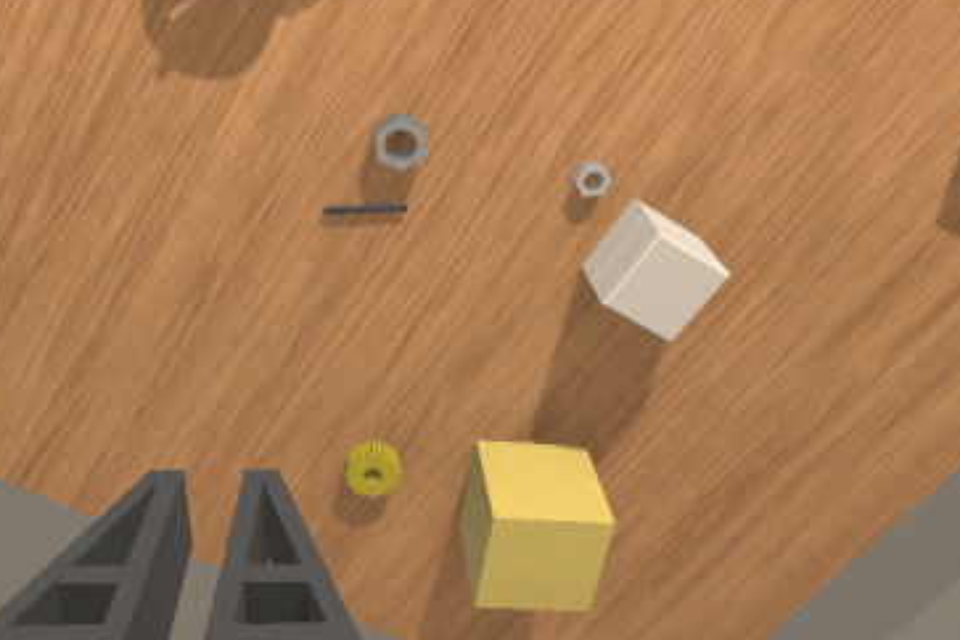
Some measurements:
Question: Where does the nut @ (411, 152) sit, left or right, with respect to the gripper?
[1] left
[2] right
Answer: 2

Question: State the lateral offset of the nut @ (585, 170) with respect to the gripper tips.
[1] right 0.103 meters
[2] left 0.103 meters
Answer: 1

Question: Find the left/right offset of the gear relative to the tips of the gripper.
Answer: right 0.014 meters

